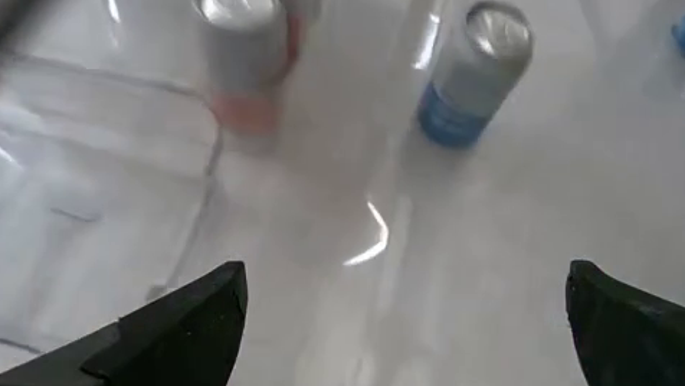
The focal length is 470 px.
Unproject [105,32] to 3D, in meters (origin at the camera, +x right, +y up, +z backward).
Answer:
(-0.223, 0.151, -0.452)

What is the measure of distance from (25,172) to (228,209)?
0.164 m

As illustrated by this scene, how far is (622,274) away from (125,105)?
18.46 inches

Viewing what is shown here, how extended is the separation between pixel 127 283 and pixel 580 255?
38.2 centimetres

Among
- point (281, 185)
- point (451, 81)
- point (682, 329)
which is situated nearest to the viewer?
point (682, 329)

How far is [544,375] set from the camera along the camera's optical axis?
14.24 inches

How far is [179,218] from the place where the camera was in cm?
38.5

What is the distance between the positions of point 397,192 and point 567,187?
16.8 centimetres

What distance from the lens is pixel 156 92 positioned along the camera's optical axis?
43.1cm

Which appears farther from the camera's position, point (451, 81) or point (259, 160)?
point (259, 160)

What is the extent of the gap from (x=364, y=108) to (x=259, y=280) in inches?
7.47

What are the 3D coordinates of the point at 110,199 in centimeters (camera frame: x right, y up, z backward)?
(-18.7, -0.6, -38.5)

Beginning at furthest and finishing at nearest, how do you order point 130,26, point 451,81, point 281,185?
point 130,26 → point 281,185 → point 451,81

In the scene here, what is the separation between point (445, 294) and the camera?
38.1 centimetres

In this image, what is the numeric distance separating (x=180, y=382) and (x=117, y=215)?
341 mm

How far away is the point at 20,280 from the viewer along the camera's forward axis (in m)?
0.352

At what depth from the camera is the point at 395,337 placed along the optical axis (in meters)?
0.363

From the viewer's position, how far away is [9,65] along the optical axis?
425 millimetres

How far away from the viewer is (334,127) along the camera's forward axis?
437mm

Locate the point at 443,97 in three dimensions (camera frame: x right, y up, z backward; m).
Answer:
(0.083, 0.078, -0.378)

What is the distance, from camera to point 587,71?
1.648 feet

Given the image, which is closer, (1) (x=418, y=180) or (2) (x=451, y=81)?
(2) (x=451, y=81)

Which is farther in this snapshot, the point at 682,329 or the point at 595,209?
the point at 595,209
